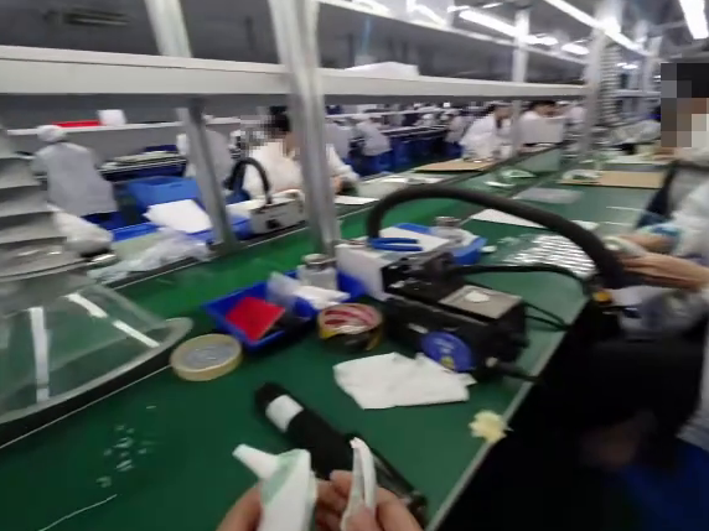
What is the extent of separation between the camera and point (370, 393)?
460 mm

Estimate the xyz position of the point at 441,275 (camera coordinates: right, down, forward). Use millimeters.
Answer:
(106, 13, 494)

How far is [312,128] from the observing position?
0.57 m

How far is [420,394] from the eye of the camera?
0.46 meters

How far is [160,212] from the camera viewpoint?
107.4 cm

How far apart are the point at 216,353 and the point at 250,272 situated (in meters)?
0.45

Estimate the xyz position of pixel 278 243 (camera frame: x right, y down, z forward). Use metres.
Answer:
(-0.230, -0.089, 1.148)

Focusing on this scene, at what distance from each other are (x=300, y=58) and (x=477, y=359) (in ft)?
1.90

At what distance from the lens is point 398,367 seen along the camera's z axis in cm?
50.1

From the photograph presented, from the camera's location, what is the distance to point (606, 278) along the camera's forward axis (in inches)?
20.60

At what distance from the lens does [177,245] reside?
905 mm

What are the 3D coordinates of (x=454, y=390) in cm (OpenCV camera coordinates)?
(10.6, 17.6, 46.3)

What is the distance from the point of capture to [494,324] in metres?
0.46

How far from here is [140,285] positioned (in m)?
0.86
